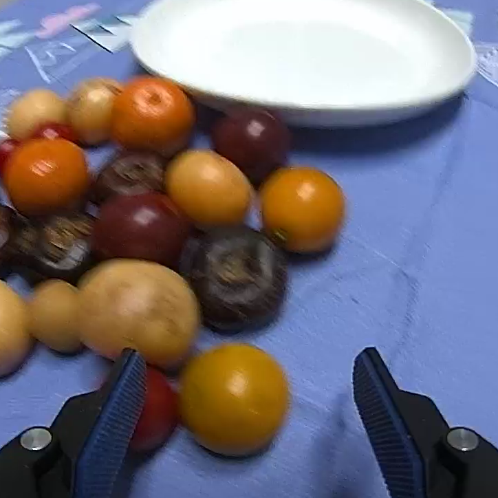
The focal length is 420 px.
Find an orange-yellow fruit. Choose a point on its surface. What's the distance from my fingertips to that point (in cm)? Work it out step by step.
Where the fingertips would meet: pixel (252, 368), depth ≈ 12.9 cm
Orange-yellow fruit: pixel (234, 399), depth ≈ 12.2 cm
Ahead = object depth - fingertip depth = 12.2 - 12.9 = -0.7 cm
Right of the fingertips ≈ -0.5 cm
Down from the fingertips ≈ 0.8 cm
Distance = sqrt(ahead^2 + right^2 + down^2) = sqrt((-0.7)^2 + (-0.5)^2 + 0.8^2) = 1.2 cm
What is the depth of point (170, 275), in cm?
14.6
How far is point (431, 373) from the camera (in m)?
0.16
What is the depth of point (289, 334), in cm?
16.9
